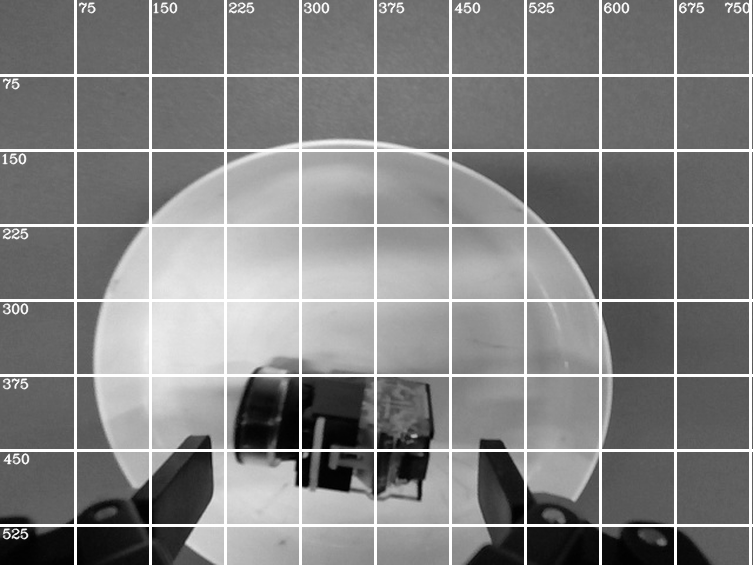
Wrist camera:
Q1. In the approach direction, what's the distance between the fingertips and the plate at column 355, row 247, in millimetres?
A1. 10 mm.

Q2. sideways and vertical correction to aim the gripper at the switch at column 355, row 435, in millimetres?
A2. Right by 3 mm / up by 11 mm.

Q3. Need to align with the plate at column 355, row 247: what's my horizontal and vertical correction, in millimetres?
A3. Right by 2 mm / up by 72 mm.

